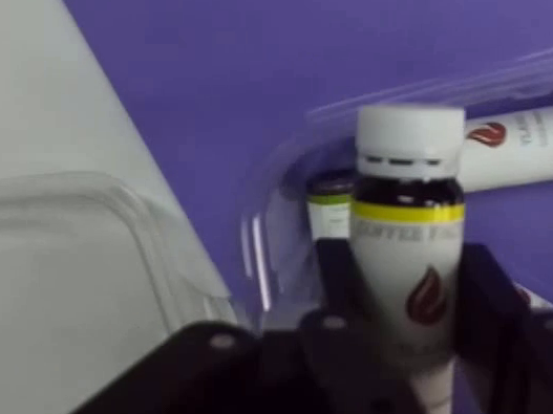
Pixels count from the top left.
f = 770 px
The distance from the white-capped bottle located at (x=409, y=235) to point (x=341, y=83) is 4.7 inches.
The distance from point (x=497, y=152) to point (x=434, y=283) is 3.7 inches.
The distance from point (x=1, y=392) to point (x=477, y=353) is 9.2 inches.
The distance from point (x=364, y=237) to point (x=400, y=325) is 0.8 inches.
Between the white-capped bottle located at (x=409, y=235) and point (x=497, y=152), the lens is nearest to the white-capped bottle located at (x=409, y=235).
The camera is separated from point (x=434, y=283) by 6.4 inches.
